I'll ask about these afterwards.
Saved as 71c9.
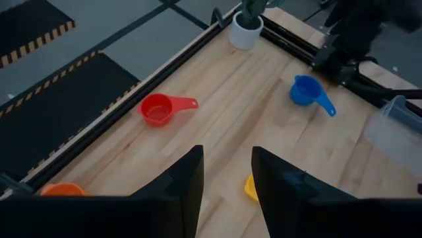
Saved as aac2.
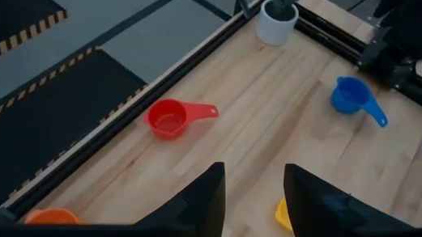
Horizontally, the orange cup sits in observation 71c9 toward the left.
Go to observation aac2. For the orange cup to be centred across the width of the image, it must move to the right.
